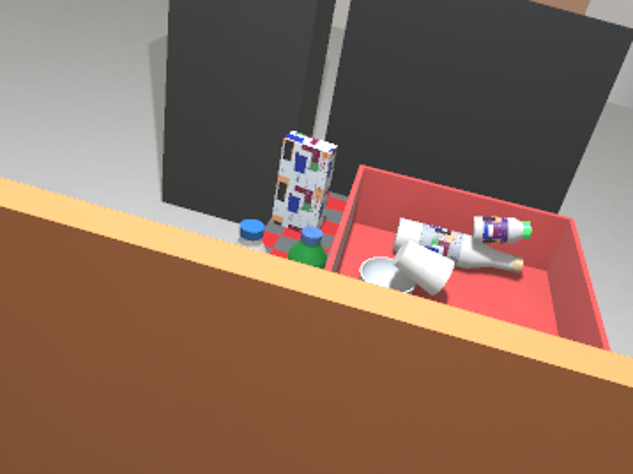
Operator: Work out how far the bottle seen at (455,246) is from the box seen at (303,181).
Robot: That's roughly 0.287 meters.
Operator: Work out how far the cup seen at (423,266) is from point (559,91).
Robot: That's roughly 0.650 meters.
Operator: Work out how far point (471,147) is from point (354,262).
Robot: That's roughly 0.559 meters.
Operator: Work out how far point (412,223) is from point (446,260).
Robot: That's roughly 0.141 meters.
Operator: Work out how far point (430,289) is from point (409,207).
Robot: That's roughly 0.214 meters.
Operator: What distance separates the box seen at (303,181) from the camera?
Robot: Roughly 1.097 meters from the viewpoint.
